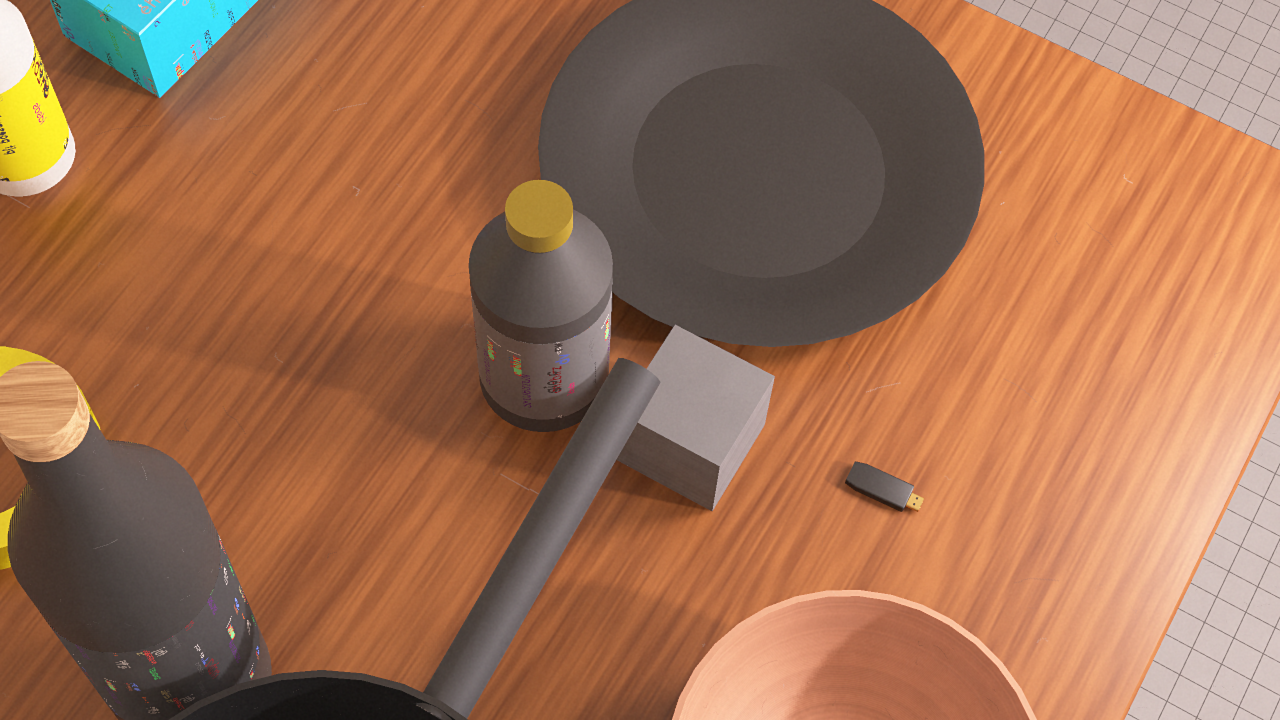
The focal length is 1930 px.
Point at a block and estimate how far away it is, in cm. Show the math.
Position in the image: (698, 418)
Opposite edges: (659, 482), (728, 353)
Span in pixels = √((728 - 659)² + (482 - 353)²) = 146 px
True span ≈ 7.5 cm
Distance from the camera = focal length × true span / span in pixels = 1930 × 7.5 / 146 = 99.1 cm
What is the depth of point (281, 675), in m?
0.798
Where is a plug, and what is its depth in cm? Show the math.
Position in the image: (883, 487)
Opposite edges: (850, 472), (920, 504)
Span in pixels = √((920 - 850)² + (504 - 472)²) = 77 px
True span ≈ 3.8 cm
Distance from the camera = focal length × true span / span in pixels = 1930 × 3.8 / 77 = 95.2 cm
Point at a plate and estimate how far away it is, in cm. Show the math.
Position in the image: (766, 163)
Opposite edges: (540, 173), (983, 173)
Span in pixels = 983 - 540 = 443 px
True span ≈ 23.7 cm
Distance from the camera = focal length × true span / span in pixels = 1930 × 23.7 / 443 = 103.3 cm
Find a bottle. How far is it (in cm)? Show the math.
Position in the image: (121, 556)
Opposite edges: (16, 577), (200, 495)
Span in pixels = √((200 - 16)² + (577 - 495)²) = 201 px
True span ≈ 7.4 cm
Distance from the camera = focal length × true span / span in pixels = 1930 × 7.4 / 201 = 71.1 cm
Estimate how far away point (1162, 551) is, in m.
0.960
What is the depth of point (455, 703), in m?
0.796
